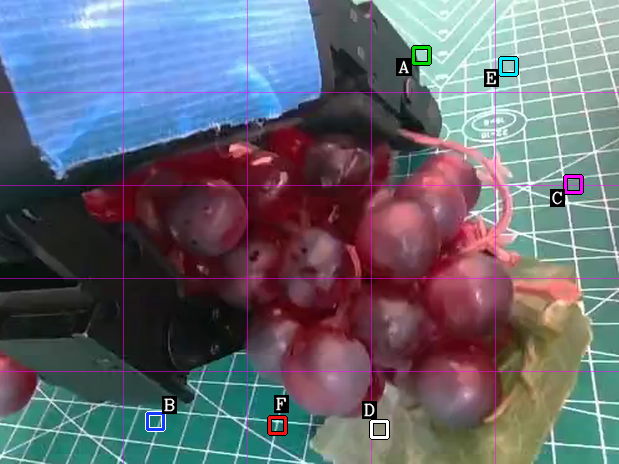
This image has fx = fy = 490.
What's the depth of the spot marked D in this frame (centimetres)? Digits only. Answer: 10.6
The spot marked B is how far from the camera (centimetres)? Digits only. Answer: 13.5
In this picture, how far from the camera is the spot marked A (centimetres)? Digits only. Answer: 20.9
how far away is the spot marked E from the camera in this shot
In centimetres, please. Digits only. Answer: 18.3
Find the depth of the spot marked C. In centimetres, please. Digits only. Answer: 13.7
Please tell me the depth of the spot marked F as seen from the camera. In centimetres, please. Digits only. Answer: 12.1
